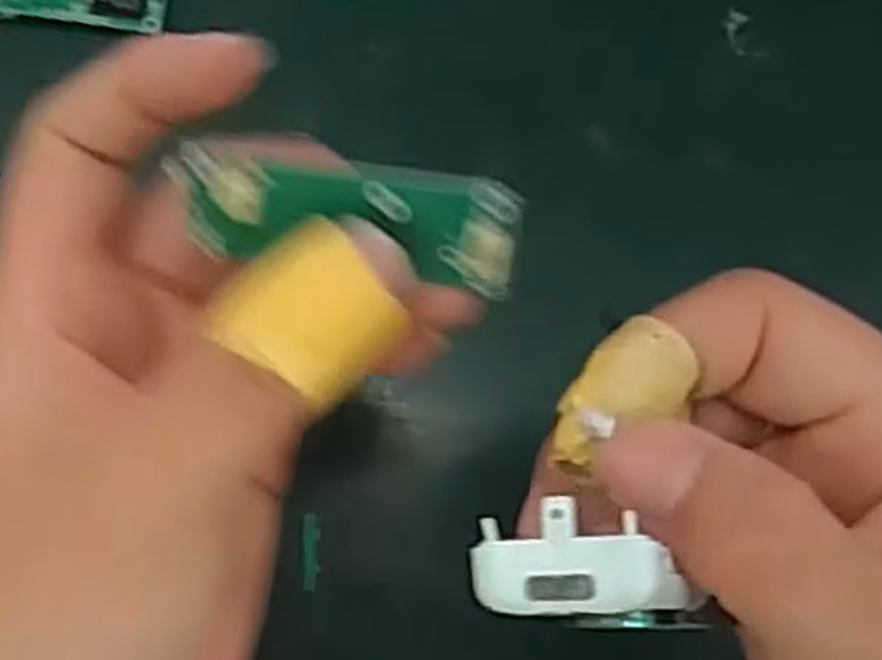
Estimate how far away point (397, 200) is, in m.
0.16
